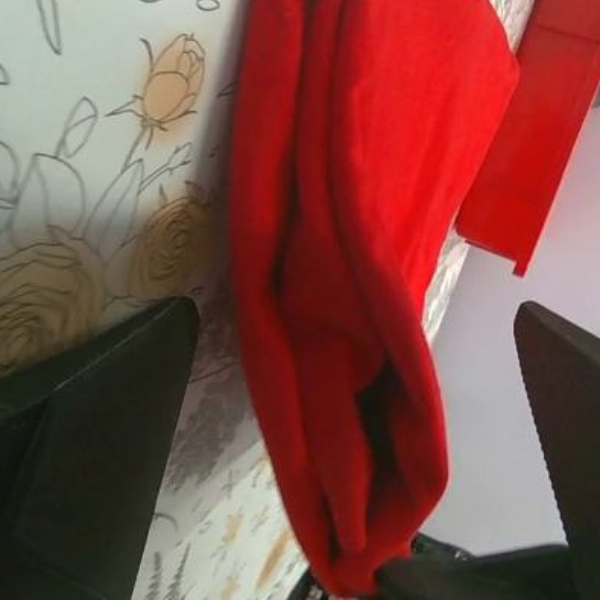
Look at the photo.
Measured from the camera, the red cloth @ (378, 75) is 14.3 cm away.
